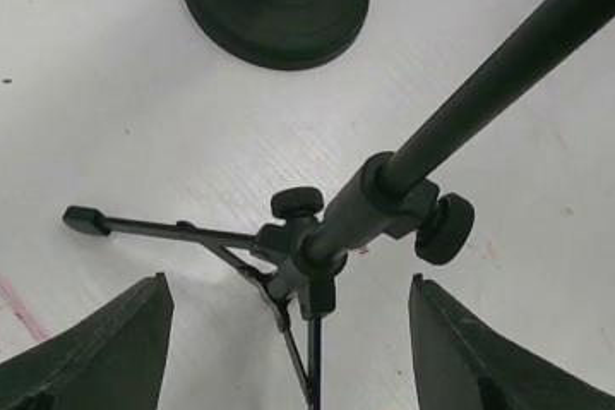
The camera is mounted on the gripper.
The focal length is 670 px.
Operator: Relative to where the hand is now, is the tripod stand at pixel (391, 199) left or right?
Robot: right
Operator: Moving forward 7.8 centimeters along where it's aimed, does the hand stay short of the tripod stand at pixel (391, 199)?
Robot: no
